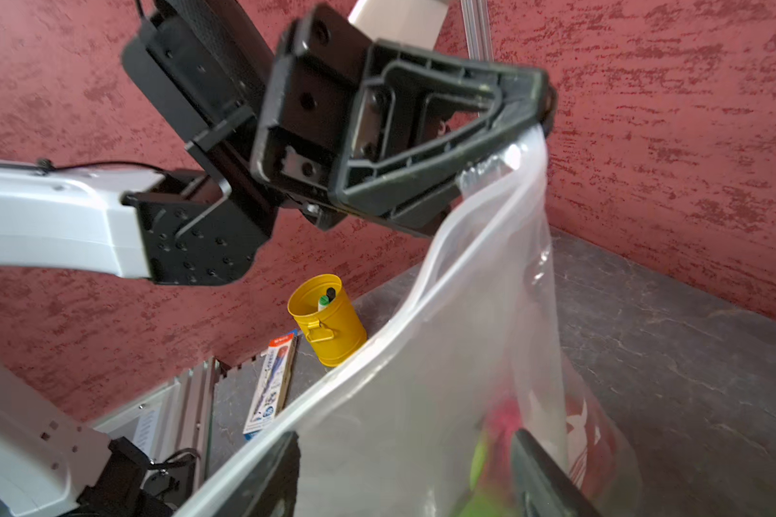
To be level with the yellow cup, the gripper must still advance 346 mm.
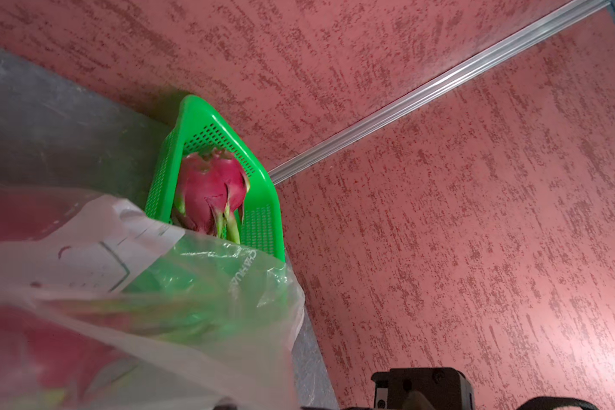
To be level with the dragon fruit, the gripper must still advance 377 mm.
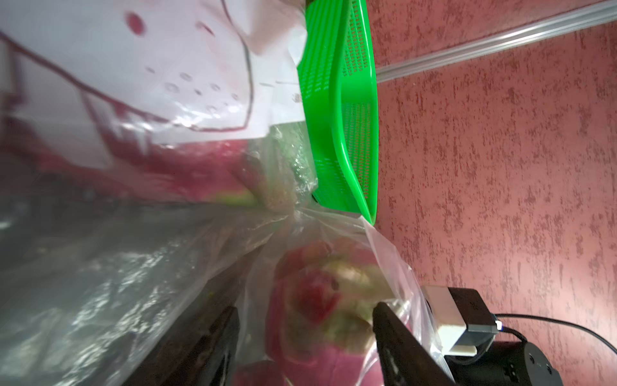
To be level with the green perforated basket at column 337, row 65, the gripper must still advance 169 mm.
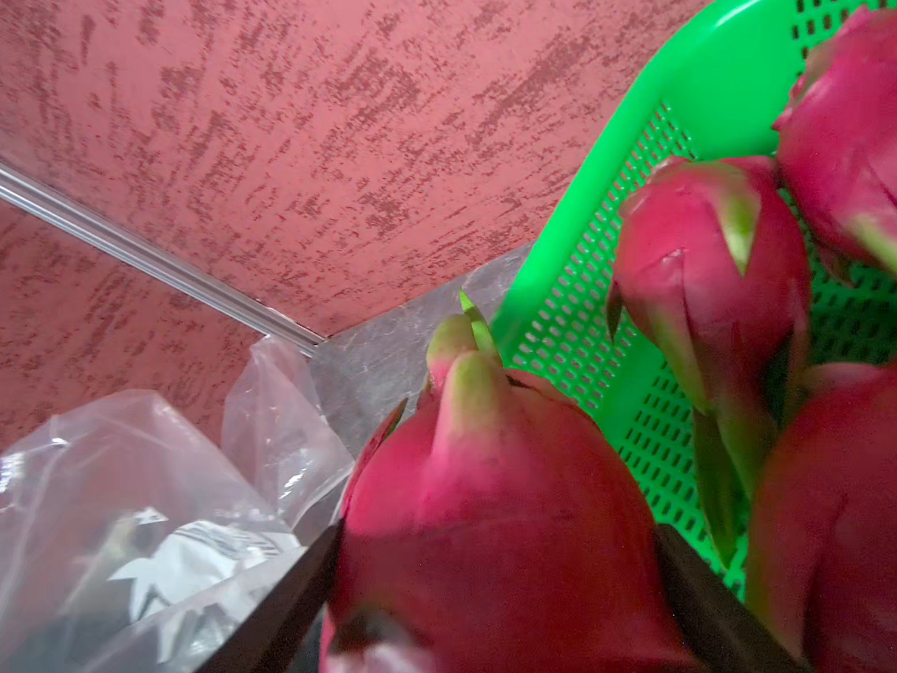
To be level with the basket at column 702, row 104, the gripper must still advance 216 mm.
